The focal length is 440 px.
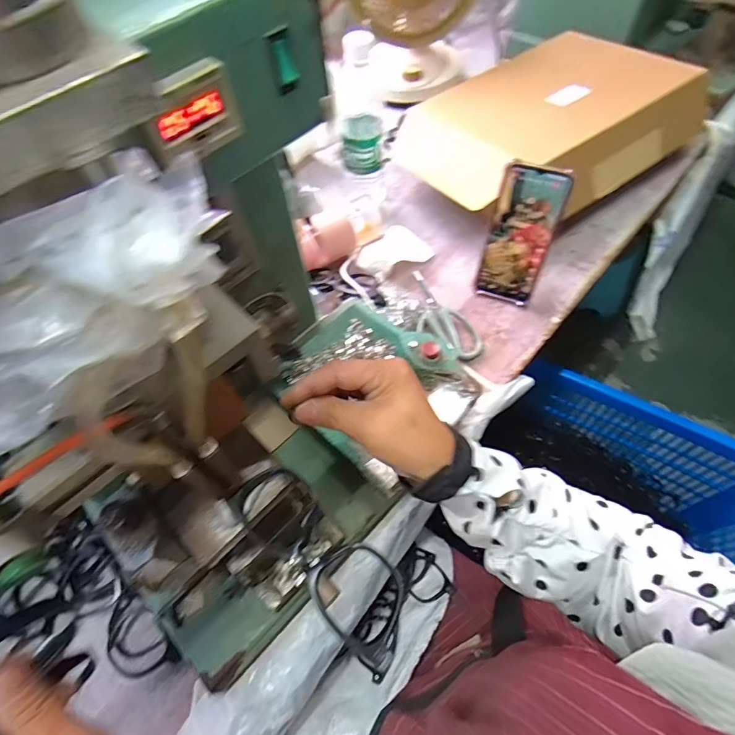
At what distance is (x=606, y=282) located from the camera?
4.525 ft

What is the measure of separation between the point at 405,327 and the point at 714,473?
0.794m

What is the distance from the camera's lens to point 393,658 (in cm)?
50.2

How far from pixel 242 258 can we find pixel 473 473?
24.4cm

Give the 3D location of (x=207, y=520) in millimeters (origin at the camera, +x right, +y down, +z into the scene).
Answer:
(-104, 100, 285)

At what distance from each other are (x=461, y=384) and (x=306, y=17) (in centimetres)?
33.0

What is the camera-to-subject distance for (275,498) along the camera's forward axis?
0.293m

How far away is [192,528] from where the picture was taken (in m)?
0.285

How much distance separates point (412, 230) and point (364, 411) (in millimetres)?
479

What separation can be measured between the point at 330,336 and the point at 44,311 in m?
0.397

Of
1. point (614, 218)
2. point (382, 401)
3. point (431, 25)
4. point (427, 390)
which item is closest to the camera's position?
point (382, 401)

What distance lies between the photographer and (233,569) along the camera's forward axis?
0.327 metres

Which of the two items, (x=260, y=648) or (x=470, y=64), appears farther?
(x=470, y=64)

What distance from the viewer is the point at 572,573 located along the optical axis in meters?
0.306

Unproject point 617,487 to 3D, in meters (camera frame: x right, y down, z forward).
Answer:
(0.583, 0.280, 1.025)

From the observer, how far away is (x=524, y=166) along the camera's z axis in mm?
509

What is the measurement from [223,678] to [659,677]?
0.318m

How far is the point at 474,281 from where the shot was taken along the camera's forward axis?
0.601 meters

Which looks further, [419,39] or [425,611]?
[419,39]

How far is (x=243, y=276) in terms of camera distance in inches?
14.47

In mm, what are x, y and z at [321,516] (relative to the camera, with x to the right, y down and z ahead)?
(-42, 135, 398)

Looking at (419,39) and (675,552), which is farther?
(419,39)

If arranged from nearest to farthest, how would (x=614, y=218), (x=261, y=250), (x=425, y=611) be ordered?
(x=261, y=250)
(x=425, y=611)
(x=614, y=218)
